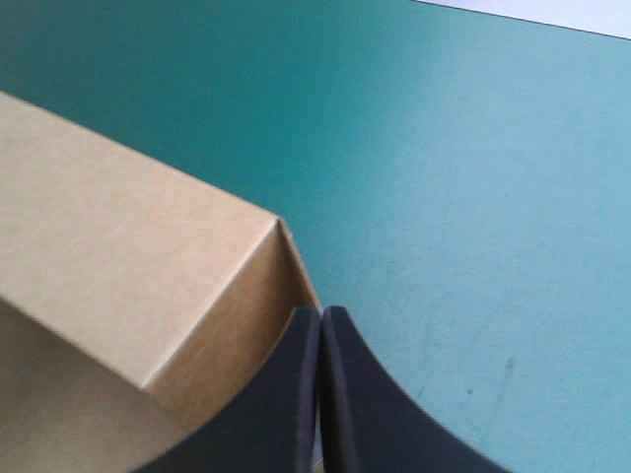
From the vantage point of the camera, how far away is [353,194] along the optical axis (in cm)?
46.2

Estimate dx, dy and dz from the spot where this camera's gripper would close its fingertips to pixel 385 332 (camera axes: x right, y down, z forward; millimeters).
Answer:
(57, 66, 278)

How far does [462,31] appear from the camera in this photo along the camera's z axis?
1.736 feet

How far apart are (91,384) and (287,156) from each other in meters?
0.271

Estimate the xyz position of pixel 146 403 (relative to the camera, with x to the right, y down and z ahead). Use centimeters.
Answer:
(-13.9, 15.7, 40.6)

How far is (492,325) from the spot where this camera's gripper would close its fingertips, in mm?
309

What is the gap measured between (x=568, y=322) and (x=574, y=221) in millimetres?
89

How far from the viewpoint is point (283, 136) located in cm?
50.2

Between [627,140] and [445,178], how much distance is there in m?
0.165

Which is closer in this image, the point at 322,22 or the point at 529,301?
the point at 529,301

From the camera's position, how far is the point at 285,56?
54.9cm

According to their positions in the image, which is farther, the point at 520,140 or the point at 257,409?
the point at 520,140

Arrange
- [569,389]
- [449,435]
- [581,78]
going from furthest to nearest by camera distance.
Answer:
[581,78], [569,389], [449,435]

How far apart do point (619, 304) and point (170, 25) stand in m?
0.554

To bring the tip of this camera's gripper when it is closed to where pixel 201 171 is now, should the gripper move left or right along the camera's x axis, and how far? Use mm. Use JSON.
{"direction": "left", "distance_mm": 116}

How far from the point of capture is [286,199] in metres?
0.469

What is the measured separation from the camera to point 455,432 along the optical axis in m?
0.362

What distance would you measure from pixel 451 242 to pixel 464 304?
0.055 m

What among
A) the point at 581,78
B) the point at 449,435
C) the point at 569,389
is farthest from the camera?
the point at 581,78

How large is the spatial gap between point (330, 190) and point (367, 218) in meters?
0.046

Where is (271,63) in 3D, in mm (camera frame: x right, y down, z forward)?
(-47, -168, 547)

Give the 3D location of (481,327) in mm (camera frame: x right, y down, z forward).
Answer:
(134, 91, 391)

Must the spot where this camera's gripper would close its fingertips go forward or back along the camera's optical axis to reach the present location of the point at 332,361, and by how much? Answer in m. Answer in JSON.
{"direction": "back", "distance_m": 0.030}

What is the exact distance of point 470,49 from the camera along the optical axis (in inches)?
20.32

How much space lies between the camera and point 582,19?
519 millimetres

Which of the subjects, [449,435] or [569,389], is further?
[569,389]

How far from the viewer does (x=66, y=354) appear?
17.23 inches
